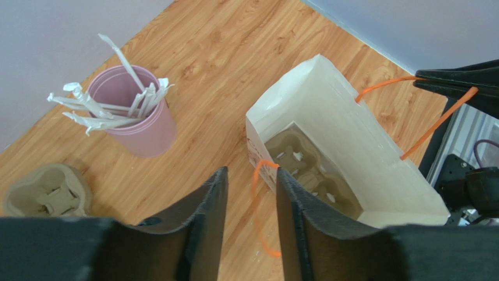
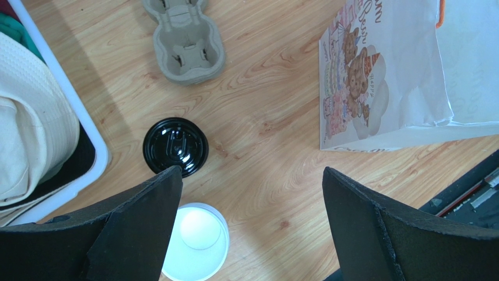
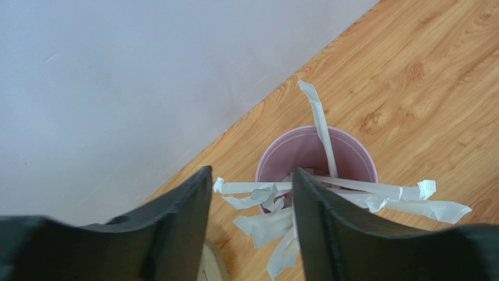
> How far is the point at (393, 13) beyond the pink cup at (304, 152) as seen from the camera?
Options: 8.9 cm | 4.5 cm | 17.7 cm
17.7 cm
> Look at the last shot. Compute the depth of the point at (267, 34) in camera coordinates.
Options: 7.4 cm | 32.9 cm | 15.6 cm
32.9 cm
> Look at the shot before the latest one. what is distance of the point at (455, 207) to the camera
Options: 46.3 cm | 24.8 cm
46.3 cm
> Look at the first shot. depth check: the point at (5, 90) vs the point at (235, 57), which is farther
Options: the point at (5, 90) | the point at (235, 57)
the point at (235, 57)
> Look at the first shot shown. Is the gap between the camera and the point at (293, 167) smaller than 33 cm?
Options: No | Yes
No
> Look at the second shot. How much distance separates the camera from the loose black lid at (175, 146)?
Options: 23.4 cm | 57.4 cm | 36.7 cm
36.7 cm
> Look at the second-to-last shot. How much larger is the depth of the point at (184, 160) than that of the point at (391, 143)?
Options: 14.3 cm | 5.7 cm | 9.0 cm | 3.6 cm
5.7 cm
